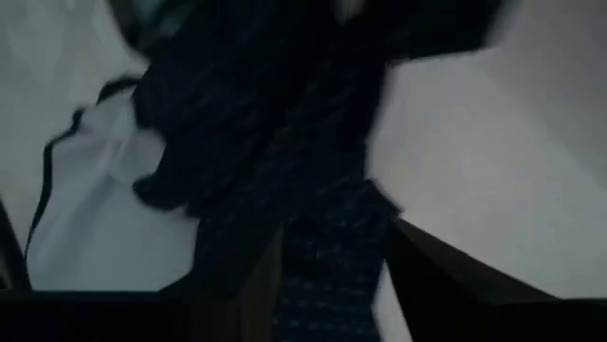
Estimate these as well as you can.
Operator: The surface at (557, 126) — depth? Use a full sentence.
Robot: Measured from the camera, the surface at (557, 126) is 33.5 cm away.
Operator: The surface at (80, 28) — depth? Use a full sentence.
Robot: Measured from the camera, the surface at (80, 28) is 37.9 cm away.
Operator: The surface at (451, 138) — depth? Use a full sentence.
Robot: Measured from the camera, the surface at (451, 138) is 33.3 cm away.
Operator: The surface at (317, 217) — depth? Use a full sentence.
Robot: Measured from the camera, the surface at (317, 217) is 28.4 cm away.
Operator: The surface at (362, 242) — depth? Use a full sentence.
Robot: Measured from the camera, the surface at (362, 242) is 28.7 cm away.
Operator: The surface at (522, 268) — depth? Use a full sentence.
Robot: Measured from the camera, the surface at (522, 268) is 28.9 cm away.
